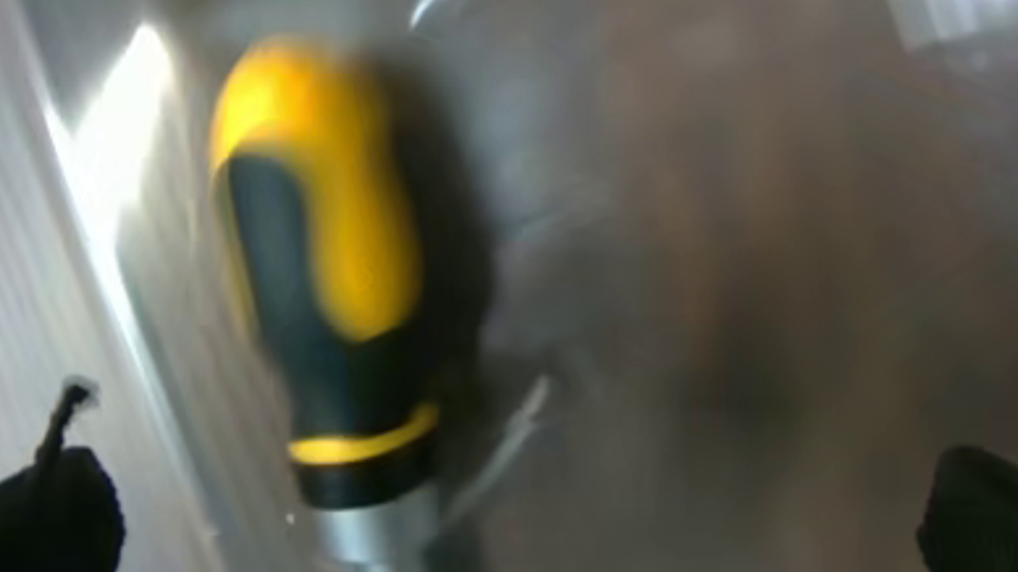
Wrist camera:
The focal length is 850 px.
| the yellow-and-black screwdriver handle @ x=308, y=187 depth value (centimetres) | 13.4 |
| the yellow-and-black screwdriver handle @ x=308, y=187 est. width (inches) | 1.2 |
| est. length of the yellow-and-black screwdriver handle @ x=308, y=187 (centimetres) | 7.8 |
